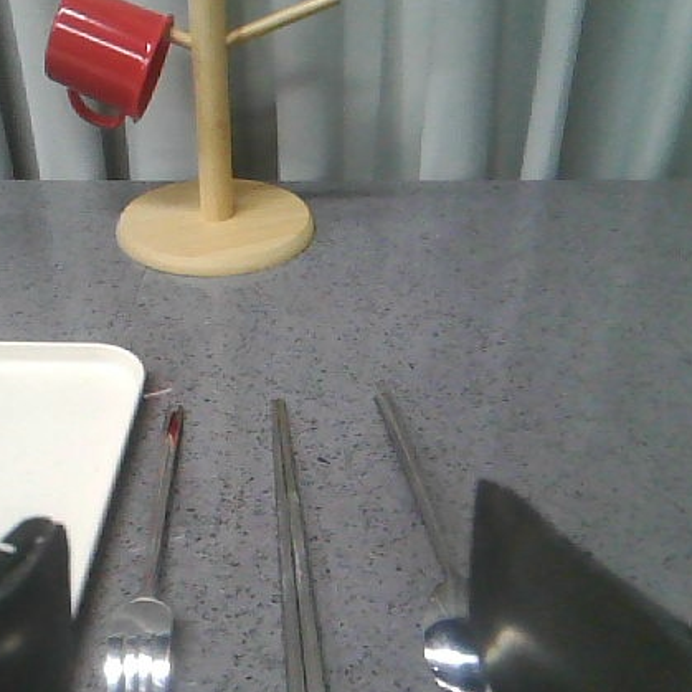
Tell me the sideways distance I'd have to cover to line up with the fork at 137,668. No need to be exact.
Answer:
0.05 m left.
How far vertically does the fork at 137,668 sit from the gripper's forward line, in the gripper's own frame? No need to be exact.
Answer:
0.15 m down.
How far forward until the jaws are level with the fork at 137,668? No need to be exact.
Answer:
About 0.15 m.
